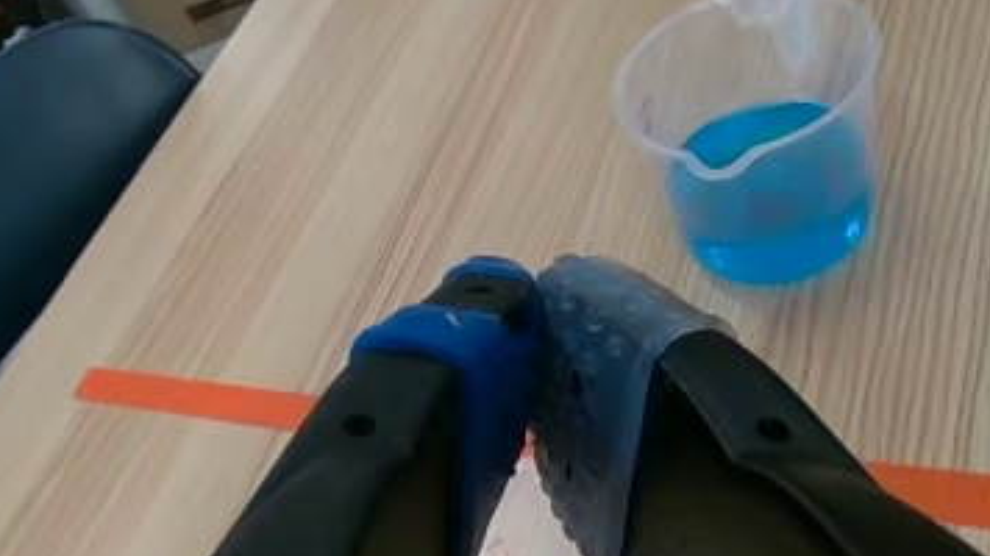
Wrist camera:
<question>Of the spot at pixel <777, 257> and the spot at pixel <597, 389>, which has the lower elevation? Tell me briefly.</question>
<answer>The spot at pixel <777, 257> is lower.</answer>
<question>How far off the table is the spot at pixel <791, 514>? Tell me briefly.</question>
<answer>It's 26.8 centimetres up.</answer>
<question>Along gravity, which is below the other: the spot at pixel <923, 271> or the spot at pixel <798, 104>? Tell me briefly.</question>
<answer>The spot at pixel <923, 271> is lower.</answer>
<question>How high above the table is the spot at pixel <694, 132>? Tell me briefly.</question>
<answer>It's 3.6 centimetres up.</answer>
